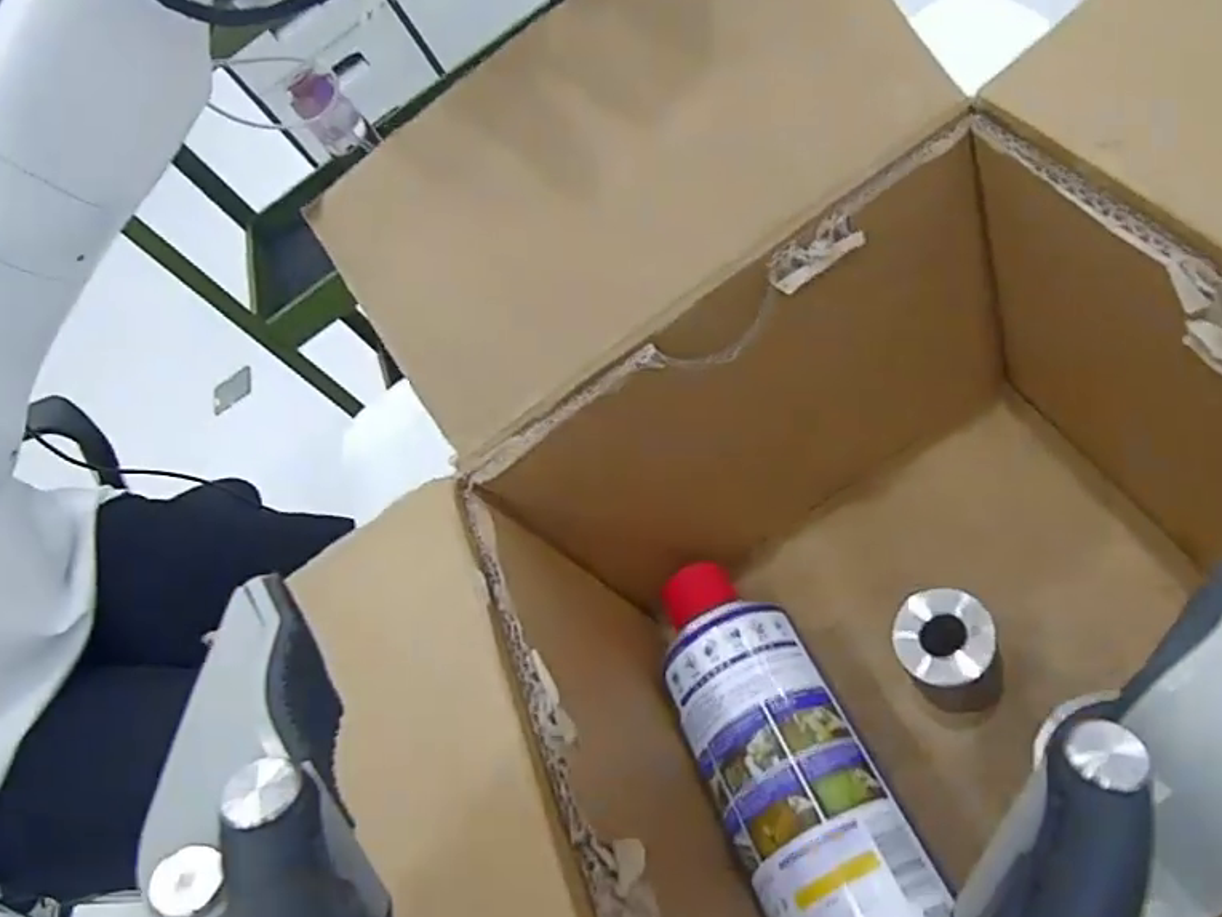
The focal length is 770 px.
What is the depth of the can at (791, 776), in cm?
28.8
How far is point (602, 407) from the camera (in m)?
0.282
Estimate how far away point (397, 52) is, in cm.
134.0
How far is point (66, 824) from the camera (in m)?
0.640
